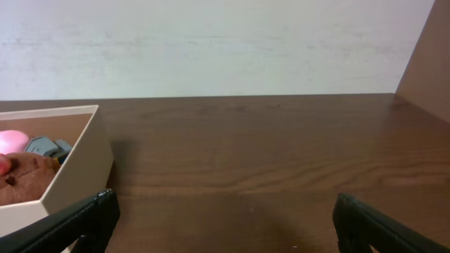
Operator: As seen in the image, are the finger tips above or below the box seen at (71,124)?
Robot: below
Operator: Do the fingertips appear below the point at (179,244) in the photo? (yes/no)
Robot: no
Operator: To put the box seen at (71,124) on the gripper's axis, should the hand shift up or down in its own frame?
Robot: down
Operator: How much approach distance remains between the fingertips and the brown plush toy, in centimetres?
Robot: 11.1 cm
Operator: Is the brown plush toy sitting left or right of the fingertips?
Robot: left
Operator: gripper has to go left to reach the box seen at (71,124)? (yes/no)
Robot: yes
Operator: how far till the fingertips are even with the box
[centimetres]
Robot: 22.6 cm
